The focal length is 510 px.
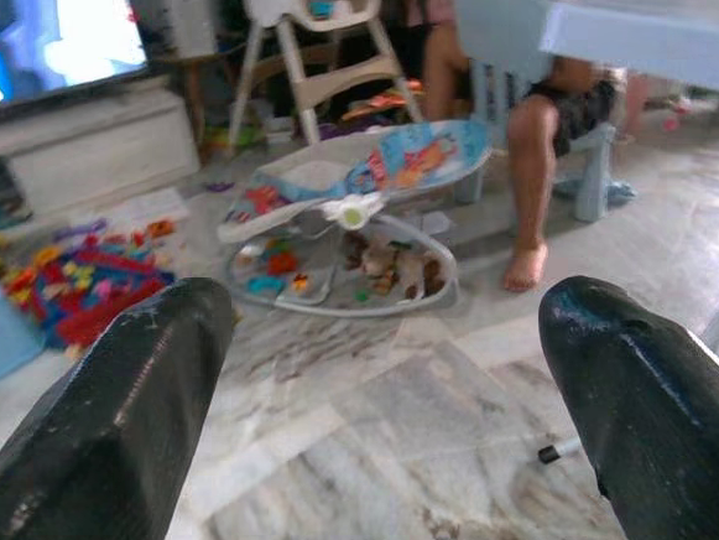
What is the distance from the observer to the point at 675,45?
0.403m

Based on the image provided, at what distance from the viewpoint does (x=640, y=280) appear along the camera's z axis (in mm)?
1357

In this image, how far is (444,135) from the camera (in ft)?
4.193

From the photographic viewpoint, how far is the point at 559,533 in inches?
32.23

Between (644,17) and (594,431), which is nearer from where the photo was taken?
(594,431)

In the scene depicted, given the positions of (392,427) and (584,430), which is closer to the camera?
(584,430)

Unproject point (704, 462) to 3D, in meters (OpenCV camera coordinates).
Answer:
(0.040, 0.023, 0.059)

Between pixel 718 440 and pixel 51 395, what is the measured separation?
0.080 meters

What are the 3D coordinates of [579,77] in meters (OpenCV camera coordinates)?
(0.512, -0.448, 1.173)

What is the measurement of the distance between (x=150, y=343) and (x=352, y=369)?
1060 mm

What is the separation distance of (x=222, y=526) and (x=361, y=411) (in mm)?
331

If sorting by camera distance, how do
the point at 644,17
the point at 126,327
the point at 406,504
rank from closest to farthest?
the point at 126,327 < the point at 644,17 < the point at 406,504

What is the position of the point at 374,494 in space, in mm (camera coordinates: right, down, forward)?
(26, 399, 883)

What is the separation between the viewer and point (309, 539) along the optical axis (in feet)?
2.715

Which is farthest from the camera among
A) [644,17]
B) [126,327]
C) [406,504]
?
[406,504]

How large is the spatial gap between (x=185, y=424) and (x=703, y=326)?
1.435m

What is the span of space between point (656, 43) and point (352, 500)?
2.606 ft

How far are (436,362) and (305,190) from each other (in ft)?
1.948

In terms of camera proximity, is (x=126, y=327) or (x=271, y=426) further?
(x=271, y=426)

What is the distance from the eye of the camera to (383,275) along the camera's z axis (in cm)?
132.7

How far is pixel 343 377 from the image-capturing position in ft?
3.587

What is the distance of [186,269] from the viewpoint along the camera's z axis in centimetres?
144.1

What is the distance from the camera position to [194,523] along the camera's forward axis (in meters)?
0.858
